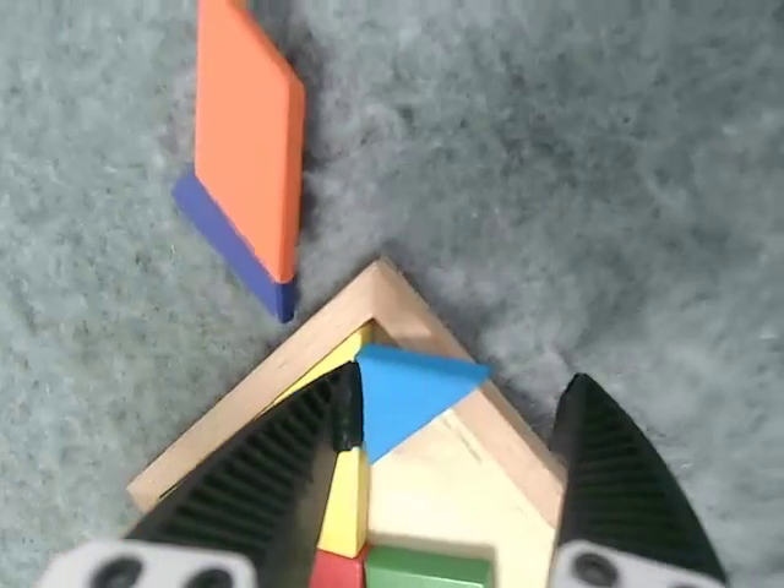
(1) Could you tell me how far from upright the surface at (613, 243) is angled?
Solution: 90 deg
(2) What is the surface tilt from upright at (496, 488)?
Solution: 87 deg
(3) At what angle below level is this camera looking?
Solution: 64 deg
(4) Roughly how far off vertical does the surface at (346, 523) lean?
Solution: 84 deg
